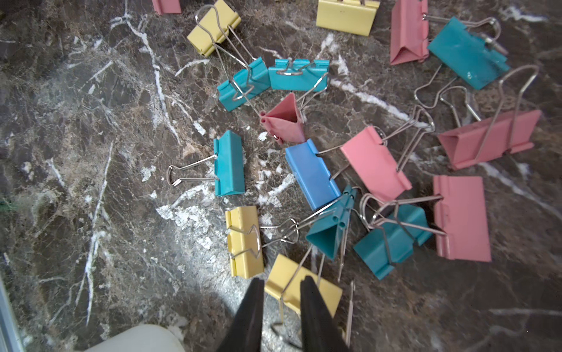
1. Determine how far the end effector tips are from the yellow clip at (348, 16). Answer in centimeters. Return JSON.
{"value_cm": 20.9}
2. How far ahead, along the approach direction, is the blue binder clip at (295, 75) from the gripper fingers (centimeters)? Return JSON.
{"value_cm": 12.7}
3. How big is the sideways gap from the hand to the blue binder clip at (295, 75), and which way (centimeters)? Return JSON. Use signs: + is right.
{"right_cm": 1.3}
